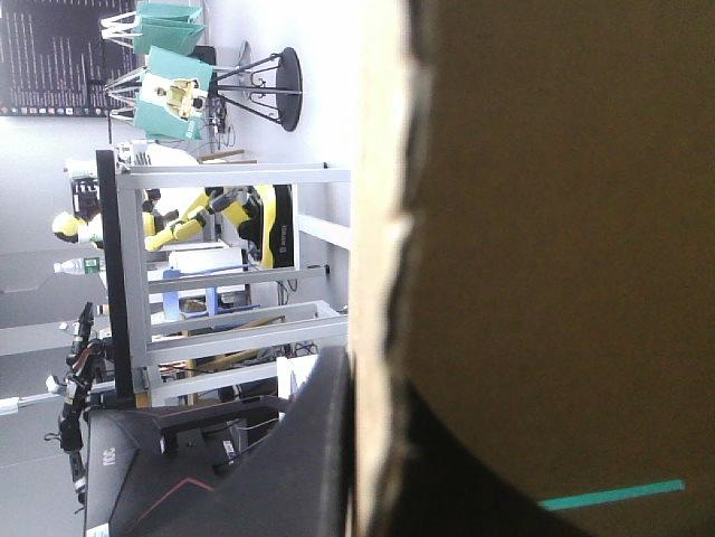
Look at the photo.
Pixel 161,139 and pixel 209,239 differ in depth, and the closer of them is pixel 161,139.
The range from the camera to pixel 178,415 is 1.53 m.
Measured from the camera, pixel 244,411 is 1.60 m away.
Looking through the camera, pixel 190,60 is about 3.28 m away.
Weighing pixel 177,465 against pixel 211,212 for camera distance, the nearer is pixel 177,465.
